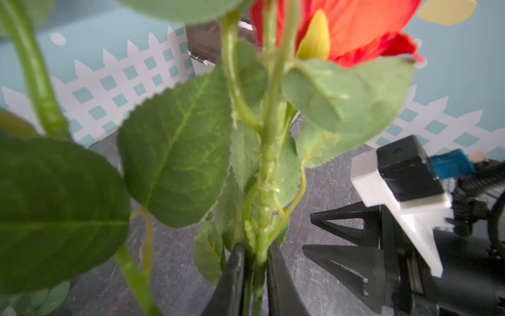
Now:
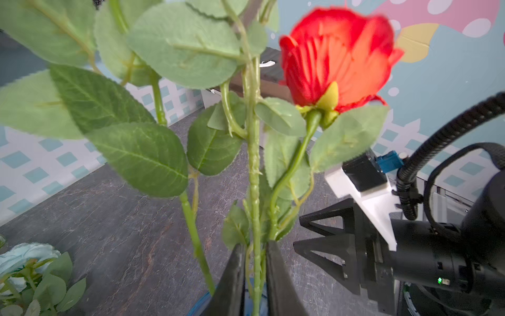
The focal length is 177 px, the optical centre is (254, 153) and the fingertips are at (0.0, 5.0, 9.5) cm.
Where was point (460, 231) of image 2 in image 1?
out of view
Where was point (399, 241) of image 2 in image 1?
[446, 266]
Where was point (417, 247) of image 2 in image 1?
[471, 275]
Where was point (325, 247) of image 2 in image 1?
[344, 260]
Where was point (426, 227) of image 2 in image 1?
[483, 248]
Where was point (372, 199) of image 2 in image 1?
[417, 213]
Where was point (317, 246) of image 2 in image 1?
[333, 256]
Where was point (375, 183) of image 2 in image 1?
[426, 194]
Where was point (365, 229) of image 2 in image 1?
[398, 243]
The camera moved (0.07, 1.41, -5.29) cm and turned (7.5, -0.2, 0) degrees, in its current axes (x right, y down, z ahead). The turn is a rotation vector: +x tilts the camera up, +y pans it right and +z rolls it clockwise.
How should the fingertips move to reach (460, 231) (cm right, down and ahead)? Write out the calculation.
In image 1: out of view, so can't triangulate
Depth by eye ~ 16.4 cm
Right of the camera ~ 19.2 cm
Down from the camera ~ 6.9 cm
From the fingertips = (right, down, depth) - fingertips = (19.2, 6.9, 16.4) - (0.0, 5.0, 9.5) = (19.2, 1.9, 6.9) cm
If I closed now, would that point be between the fingertips? no
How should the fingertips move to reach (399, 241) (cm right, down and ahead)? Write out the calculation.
In image 1: (446, 266)
Lens distortion: small
With the camera's turn undone = (446, 266) rotated by (-7.5, 0.2, 0) degrees = (467, 302)
Shift in x = 467 - 399 = 68 px
Pixels from centre = 467 - 254 = 213 px
Depth = (focal length * move right - pixels from centre * move ahead) / shift = (177 * 0.07 - 213 * (-5.29)) / 68 = (12.39 - (-1126.77)) / 68 = 1139.16 / 68 = 16.8 cm
Right of the camera ~ 13.7 cm
Down from the camera ~ 7.9 cm
From the fingertips = (right, down, depth) - fingertips = (13.7, 7.9, 16.8) - (0.0, 5.0, 9.5) = (13.7, 2.9, 7.3) cm
If I closed now, would that point be between the fingertips? no
